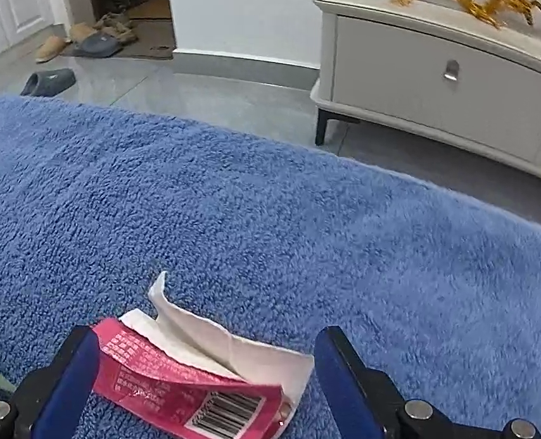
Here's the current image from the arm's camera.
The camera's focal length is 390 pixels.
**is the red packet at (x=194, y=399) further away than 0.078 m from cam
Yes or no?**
Yes.

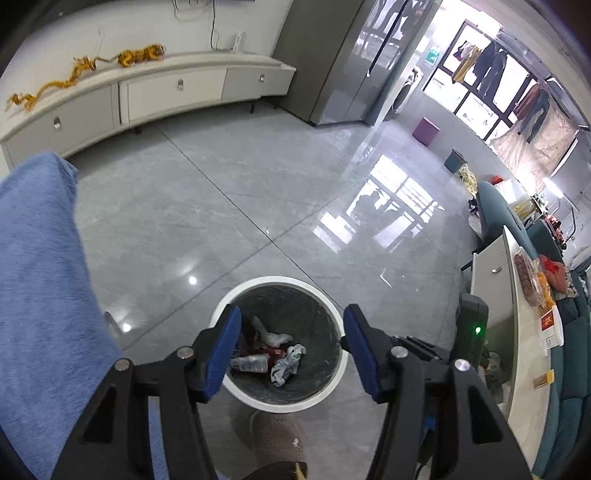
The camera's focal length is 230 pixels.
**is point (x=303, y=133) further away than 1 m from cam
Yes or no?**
Yes.

